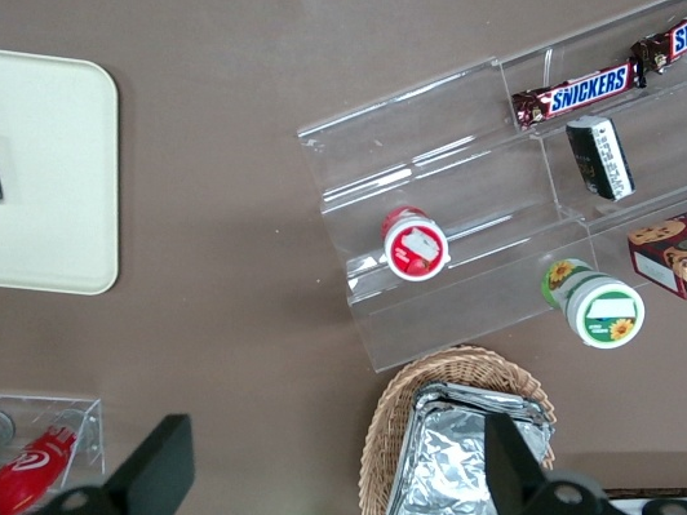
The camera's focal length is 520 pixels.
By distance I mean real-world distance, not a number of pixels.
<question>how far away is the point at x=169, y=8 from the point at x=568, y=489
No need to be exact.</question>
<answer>0.57 m</answer>
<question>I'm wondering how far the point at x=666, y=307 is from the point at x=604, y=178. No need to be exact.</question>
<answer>0.26 m</answer>
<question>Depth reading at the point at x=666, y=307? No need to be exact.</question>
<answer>0.59 m</answer>
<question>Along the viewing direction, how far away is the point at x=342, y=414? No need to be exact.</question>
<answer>0.65 m</answer>
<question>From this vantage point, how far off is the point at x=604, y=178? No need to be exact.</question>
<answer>0.43 m</answer>
